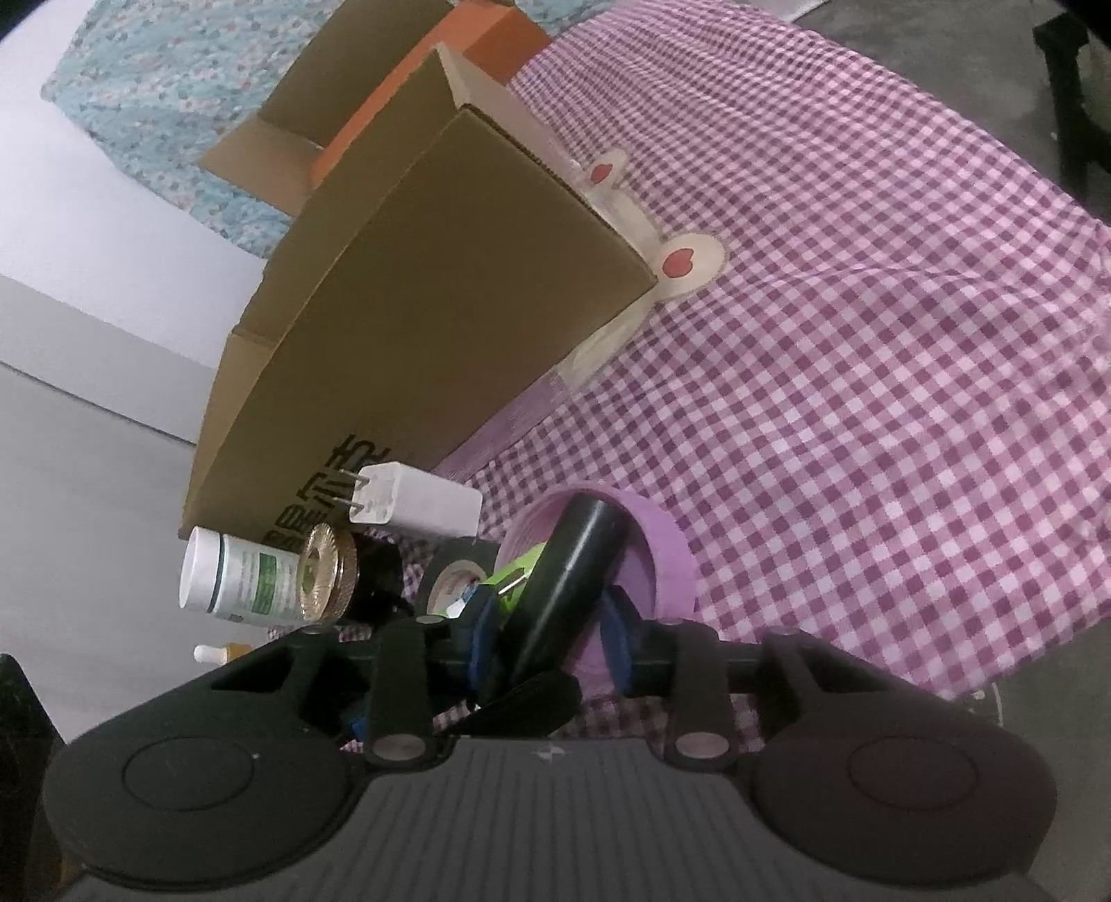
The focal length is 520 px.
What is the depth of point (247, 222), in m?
1.183
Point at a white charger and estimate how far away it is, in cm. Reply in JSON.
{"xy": [403, 499], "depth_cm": 21.0}
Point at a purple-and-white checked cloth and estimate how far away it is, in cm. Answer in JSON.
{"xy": [869, 424], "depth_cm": 13.0}
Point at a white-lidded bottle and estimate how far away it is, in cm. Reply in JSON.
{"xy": [241, 581], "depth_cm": 25.2}
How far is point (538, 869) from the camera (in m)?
0.037
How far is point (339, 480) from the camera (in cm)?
26.6
